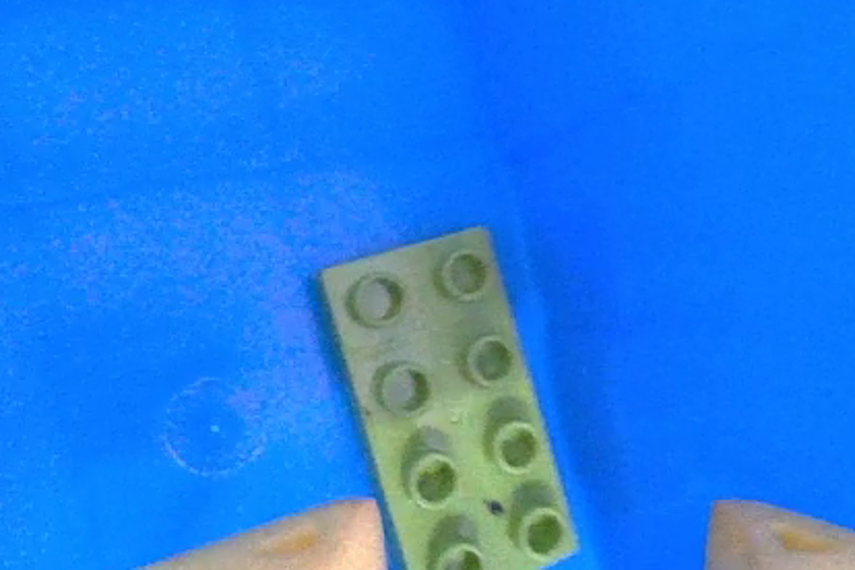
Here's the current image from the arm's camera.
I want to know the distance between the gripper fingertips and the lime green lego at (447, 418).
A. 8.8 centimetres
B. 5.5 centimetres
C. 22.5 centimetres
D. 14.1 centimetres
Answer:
B.
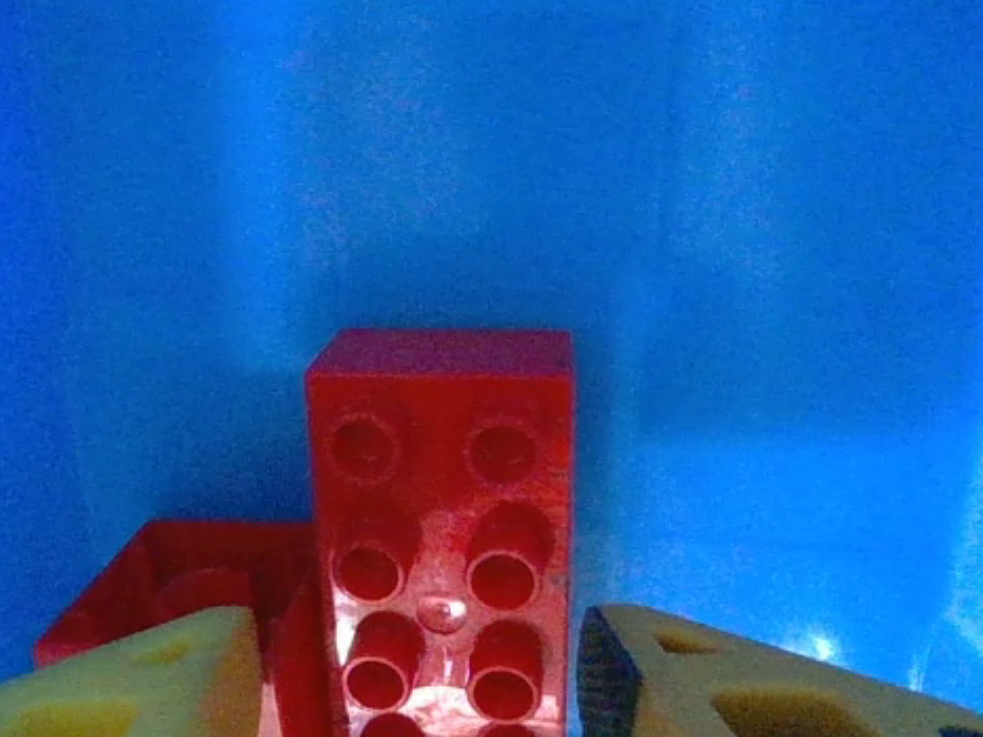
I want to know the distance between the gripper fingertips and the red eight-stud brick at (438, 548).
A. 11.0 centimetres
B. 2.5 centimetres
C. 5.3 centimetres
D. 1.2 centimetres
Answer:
D.
